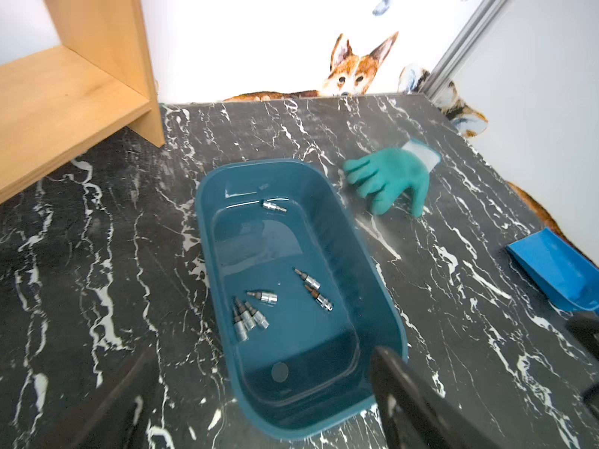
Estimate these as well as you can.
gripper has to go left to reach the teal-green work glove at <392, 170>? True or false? false
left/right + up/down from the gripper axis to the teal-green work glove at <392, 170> right by 20.7 cm / down by 3.2 cm
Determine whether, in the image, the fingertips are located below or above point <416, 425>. above
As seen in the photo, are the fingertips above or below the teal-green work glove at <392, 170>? below
